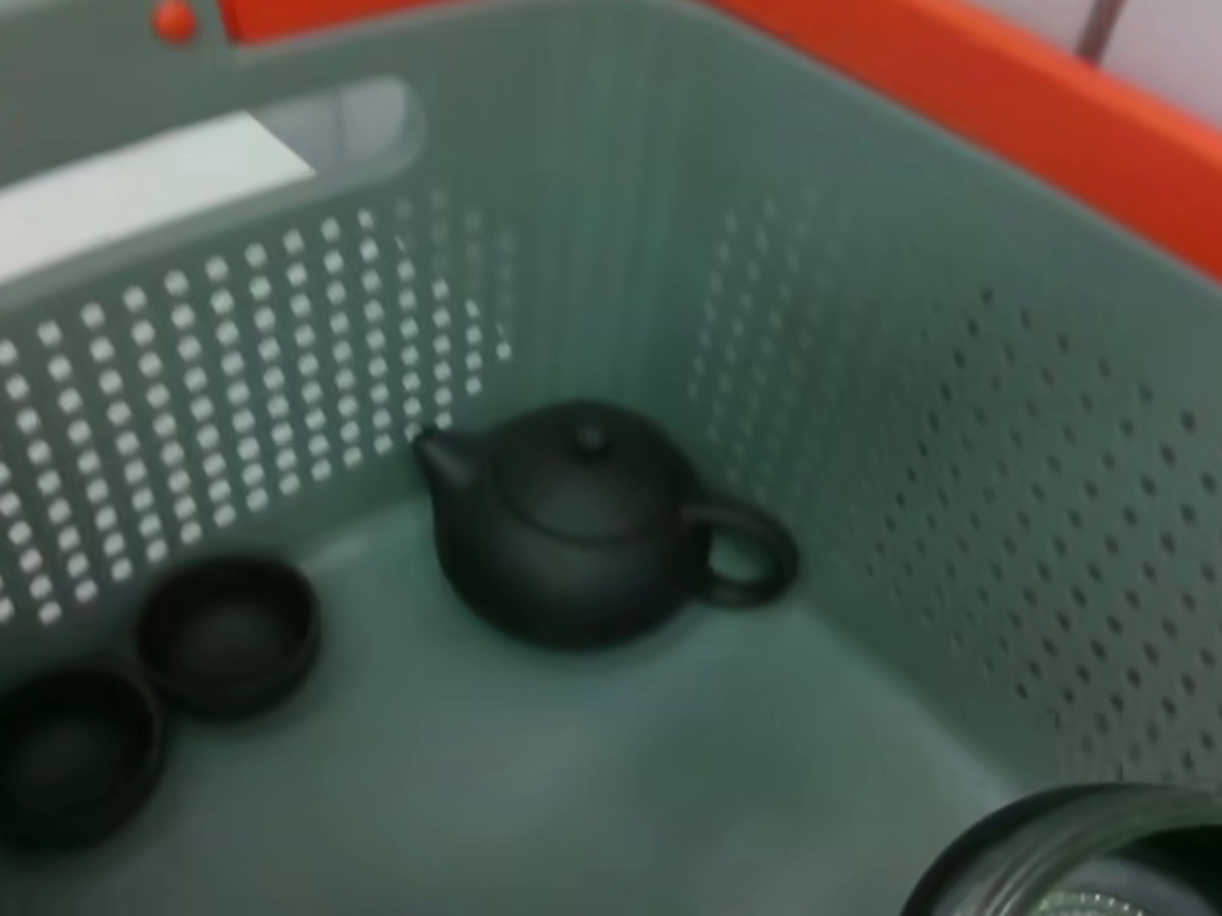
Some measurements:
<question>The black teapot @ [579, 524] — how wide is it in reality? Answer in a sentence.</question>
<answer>Edge to edge, the black teapot @ [579, 524] spans 0.084 m.</answer>
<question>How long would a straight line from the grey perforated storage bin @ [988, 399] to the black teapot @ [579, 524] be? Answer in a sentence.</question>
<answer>Taking depth into account, the grey perforated storage bin @ [988, 399] and the black teapot @ [579, 524] are 0.114 m apart.</answer>
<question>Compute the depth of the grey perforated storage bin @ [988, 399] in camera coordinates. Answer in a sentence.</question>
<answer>Looking through the camera, the grey perforated storage bin @ [988, 399] is about 0.305 m away.</answer>
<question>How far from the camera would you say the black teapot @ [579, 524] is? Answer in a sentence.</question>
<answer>From where the picture was taken, the black teapot @ [579, 524] is about 0.352 m away.</answer>
